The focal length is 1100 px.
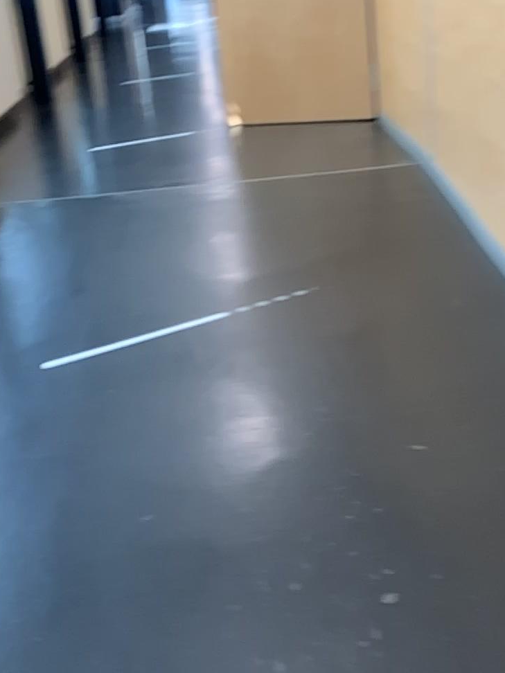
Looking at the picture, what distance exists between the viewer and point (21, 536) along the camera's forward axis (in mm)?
2716

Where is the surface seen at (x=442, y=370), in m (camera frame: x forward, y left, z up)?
(3.31, -0.58, -0.10)

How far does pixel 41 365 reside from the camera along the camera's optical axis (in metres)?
3.59

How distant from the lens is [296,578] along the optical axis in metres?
2.47

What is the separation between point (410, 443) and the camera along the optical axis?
294 centimetres

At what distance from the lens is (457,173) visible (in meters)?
4.49

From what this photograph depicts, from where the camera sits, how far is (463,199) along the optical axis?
176 inches

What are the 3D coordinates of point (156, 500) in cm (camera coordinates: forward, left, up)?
(281, 24, -42)

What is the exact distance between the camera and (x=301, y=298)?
3.93m

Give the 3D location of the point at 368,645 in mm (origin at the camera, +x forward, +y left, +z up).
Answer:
(2246, -238, -630)

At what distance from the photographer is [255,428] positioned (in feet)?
10.2

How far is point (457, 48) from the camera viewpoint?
14.0 feet
